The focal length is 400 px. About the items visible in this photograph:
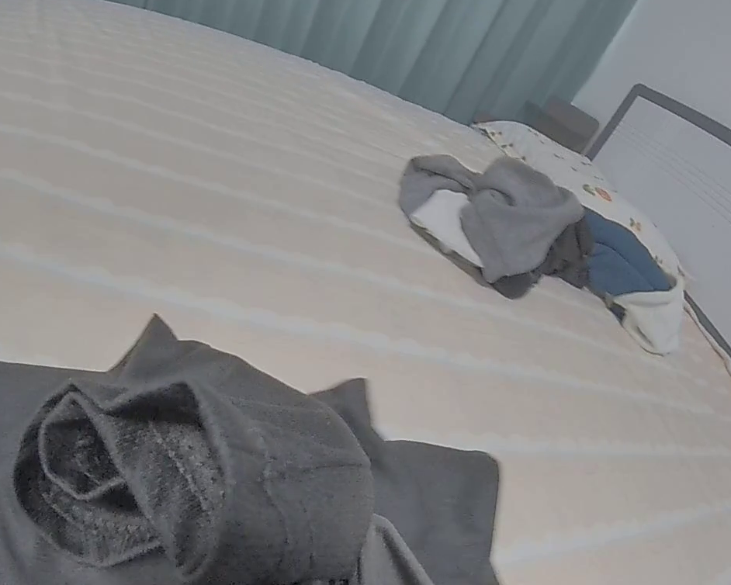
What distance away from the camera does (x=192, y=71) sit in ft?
1.98

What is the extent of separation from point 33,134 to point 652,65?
1.76 m

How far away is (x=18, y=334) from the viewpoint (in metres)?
0.17

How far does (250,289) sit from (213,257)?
0.04 m

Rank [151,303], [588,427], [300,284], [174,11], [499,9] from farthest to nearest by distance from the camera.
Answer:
1. [499,9]
2. [174,11]
3. [588,427]
4. [300,284]
5. [151,303]

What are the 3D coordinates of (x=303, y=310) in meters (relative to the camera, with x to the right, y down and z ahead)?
(-0.044, 0.013, 0.284)

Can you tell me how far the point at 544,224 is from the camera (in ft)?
1.43

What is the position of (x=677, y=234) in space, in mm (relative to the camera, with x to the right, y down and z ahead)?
(886, -172, 984)

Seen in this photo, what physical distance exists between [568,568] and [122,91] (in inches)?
26.18

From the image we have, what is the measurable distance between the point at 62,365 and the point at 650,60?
5.972 feet

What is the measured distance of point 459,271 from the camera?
0.44m

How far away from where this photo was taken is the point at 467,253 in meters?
0.43

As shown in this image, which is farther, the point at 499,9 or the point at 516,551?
the point at 499,9

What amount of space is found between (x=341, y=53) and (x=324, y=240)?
50.16 inches

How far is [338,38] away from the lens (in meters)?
1.31

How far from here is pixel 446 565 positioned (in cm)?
16.9

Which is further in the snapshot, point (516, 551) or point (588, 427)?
point (588, 427)

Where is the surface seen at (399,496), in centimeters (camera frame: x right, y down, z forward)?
(1.8, 10.2, 18.7)

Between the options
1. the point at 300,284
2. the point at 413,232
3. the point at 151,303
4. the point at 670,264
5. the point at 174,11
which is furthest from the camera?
the point at 174,11

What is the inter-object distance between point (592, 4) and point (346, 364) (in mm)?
1825

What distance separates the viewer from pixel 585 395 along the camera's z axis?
0.37 metres

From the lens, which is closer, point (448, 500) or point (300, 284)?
point (448, 500)

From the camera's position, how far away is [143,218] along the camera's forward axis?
0.28 meters
